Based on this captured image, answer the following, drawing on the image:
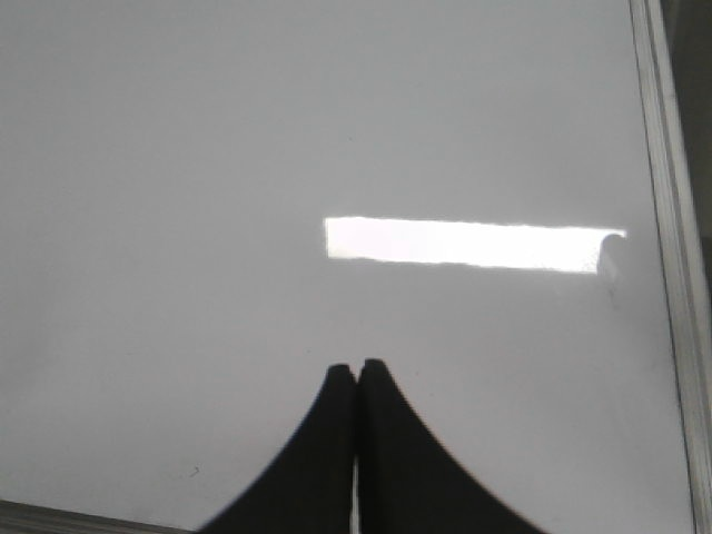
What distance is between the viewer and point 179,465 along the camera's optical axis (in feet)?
0.874

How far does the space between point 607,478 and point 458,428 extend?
0.069 metres

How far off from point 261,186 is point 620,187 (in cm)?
21.2

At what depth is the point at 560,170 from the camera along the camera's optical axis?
324 millimetres

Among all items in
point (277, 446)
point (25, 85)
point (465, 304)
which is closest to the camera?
point (277, 446)

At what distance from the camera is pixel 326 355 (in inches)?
11.26

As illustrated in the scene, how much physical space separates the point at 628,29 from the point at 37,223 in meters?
0.396

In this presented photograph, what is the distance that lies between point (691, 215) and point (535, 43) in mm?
149

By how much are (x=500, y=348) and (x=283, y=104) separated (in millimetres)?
211

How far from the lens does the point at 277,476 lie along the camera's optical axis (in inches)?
2.91

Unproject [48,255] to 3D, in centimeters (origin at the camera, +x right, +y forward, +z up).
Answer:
(-18.5, 32.5, 0.0)

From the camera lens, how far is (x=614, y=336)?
278mm

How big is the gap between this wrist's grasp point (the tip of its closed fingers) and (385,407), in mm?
25

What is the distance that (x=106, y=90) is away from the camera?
38.2 centimetres

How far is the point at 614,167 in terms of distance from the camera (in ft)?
1.056

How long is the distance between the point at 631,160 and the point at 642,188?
1.9cm

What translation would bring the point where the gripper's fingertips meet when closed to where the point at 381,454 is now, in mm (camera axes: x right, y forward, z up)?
(2, -38, 3)

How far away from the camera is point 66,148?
0.361m

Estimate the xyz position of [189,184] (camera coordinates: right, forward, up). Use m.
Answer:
(-0.107, 0.342, 0.045)

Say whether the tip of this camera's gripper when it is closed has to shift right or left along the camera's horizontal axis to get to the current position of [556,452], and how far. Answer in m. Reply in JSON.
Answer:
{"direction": "right", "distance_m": 0.091}

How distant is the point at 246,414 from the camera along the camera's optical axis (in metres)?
0.275

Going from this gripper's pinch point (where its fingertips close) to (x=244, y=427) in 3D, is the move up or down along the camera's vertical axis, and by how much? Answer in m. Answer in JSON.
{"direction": "down", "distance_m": 0.054}

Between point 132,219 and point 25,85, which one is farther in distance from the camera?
point 25,85

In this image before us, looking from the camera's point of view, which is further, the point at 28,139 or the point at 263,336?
the point at 28,139

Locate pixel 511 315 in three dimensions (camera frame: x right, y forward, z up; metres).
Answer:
(0.080, 0.288, -0.032)

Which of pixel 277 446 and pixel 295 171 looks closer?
pixel 277 446

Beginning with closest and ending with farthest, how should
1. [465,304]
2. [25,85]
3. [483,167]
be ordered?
1. [465,304]
2. [483,167]
3. [25,85]
